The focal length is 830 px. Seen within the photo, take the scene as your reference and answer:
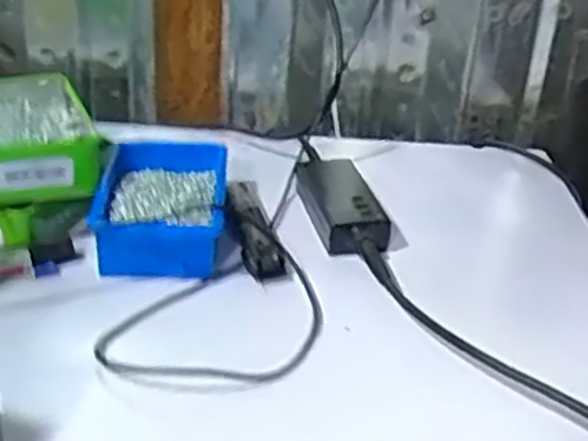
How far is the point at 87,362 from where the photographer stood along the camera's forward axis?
1.805 ft

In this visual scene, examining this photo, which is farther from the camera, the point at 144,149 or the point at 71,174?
the point at 144,149

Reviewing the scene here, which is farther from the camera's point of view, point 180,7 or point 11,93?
point 180,7

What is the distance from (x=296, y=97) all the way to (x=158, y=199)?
338mm

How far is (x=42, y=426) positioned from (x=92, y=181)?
0.707ft

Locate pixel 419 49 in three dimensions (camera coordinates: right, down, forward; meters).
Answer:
(0.145, -0.198, 0.947)

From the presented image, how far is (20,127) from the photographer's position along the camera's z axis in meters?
0.713

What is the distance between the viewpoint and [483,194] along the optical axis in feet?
2.612

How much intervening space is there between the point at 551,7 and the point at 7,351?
2.106 ft

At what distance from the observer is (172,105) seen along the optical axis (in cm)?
94.9

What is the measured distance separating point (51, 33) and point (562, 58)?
59.7 centimetres

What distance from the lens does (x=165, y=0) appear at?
0.835 m

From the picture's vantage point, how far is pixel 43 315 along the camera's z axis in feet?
1.929

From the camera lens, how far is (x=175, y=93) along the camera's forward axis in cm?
93.8

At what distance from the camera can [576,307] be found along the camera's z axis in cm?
67.8

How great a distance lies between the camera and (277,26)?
1031 mm

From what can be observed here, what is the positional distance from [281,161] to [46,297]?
0.977ft

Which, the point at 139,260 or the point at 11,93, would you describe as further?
the point at 11,93

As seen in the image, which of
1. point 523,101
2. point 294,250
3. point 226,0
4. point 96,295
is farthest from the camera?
point 523,101

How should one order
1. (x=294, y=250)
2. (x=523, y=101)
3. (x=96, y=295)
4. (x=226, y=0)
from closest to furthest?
1. (x=96, y=295)
2. (x=294, y=250)
3. (x=226, y=0)
4. (x=523, y=101)

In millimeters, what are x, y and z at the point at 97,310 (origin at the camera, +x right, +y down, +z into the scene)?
(-141, 64, 594)

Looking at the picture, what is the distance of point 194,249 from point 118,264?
2.40 inches

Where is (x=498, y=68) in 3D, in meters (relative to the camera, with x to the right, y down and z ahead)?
(0.230, -0.171, 0.925)
